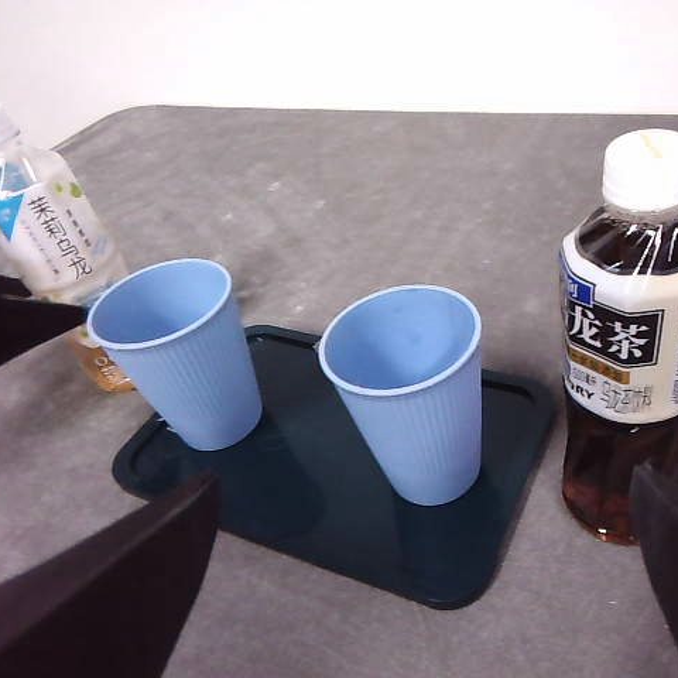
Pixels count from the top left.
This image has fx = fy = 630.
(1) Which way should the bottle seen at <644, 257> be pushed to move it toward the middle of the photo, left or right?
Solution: left
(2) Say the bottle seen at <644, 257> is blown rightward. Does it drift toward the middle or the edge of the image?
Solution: the edge
